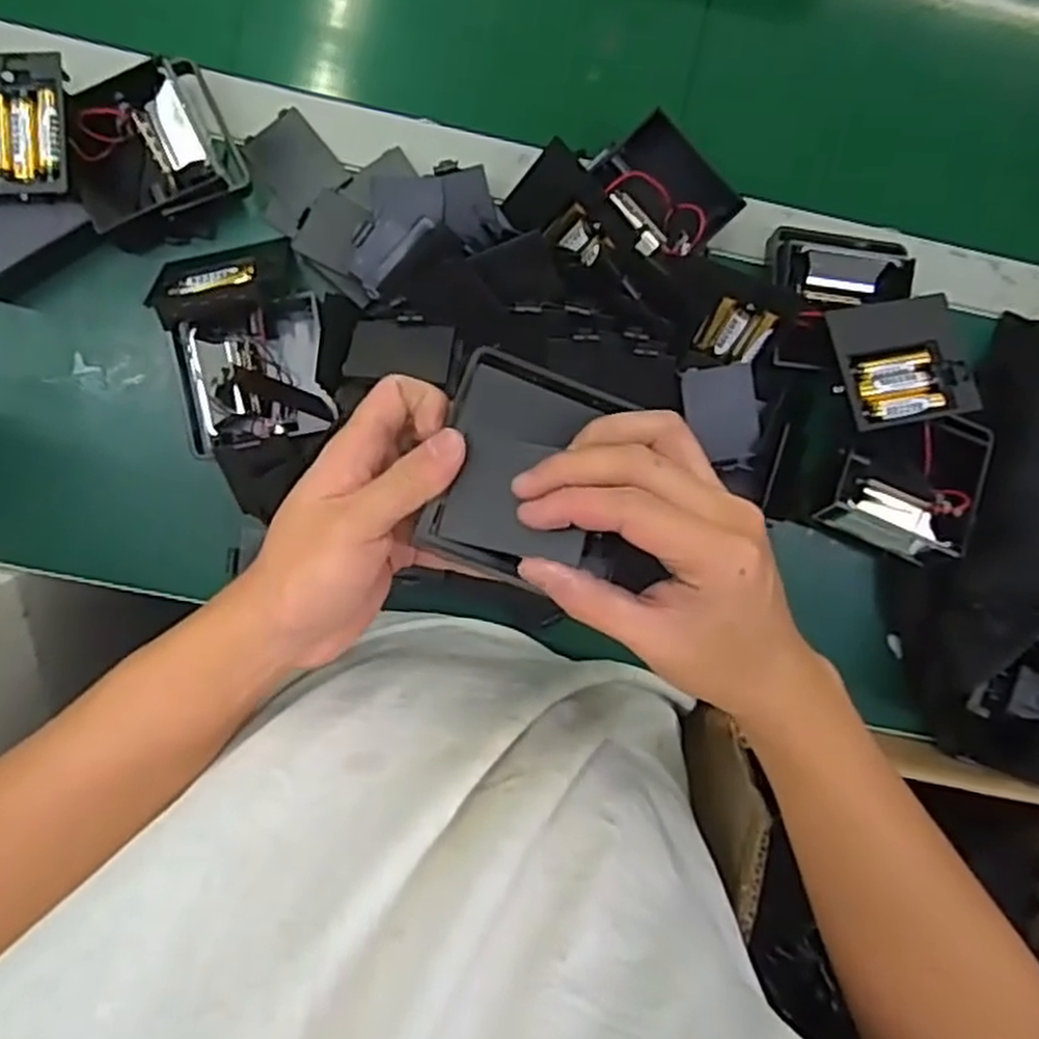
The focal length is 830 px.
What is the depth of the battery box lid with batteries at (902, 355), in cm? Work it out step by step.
Edges: (888, 302), (918, 422)
Physical span ≈ 7.8 cm
Span in the image = √((918 − 888)² + (422 − 302)²) = 124 px
Depth = focal length × physical span ÷ span in the image = 830 × 7.8 ÷ 124 = 52.2 cm
